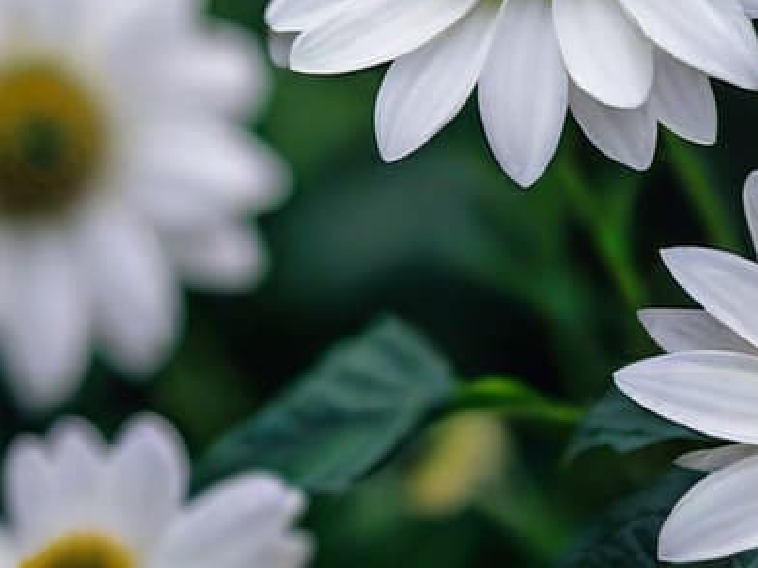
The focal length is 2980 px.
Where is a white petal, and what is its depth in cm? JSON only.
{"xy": [523, 84], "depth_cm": 35.9}
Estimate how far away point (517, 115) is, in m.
0.356
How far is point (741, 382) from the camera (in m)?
0.337
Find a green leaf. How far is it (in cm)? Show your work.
Pixel: (343, 413)
Endpoints: (201, 481), (444, 358)
Size in the image = sqrt((444 - 201)^2 + (481 - 358)^2) = 272 px
Actual size ≈ 3.7 cm
Distance = focal length * actual size / size in the image = 2980 * 3.7 / 272 = 40.5 cm
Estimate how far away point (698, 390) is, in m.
0.334
